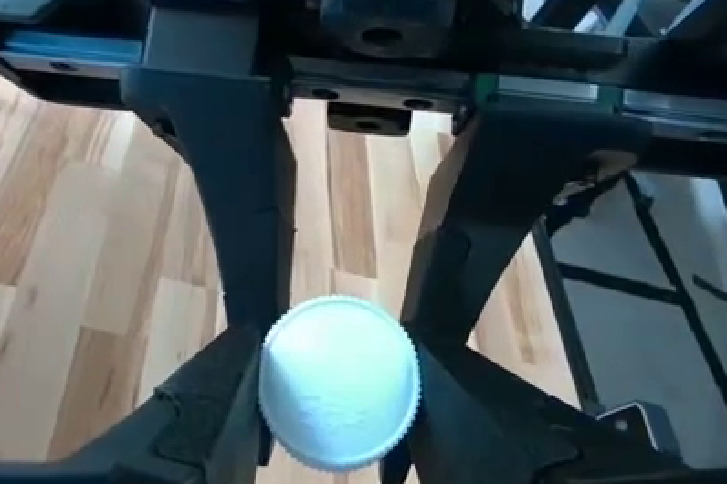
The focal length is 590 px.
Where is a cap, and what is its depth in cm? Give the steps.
Position in the image: (338, 368)
Edges: (339, 296), (339, 470)
Size in the image = 470 - 296 = 174 px
Physical size ≈ 2.7 cm
Depth = focal length * physical size / size in the image = 590 * 2.7 / 174 = 9.2 cm
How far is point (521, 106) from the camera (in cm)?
11.7
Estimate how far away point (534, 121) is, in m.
0.116
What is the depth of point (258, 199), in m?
0.111
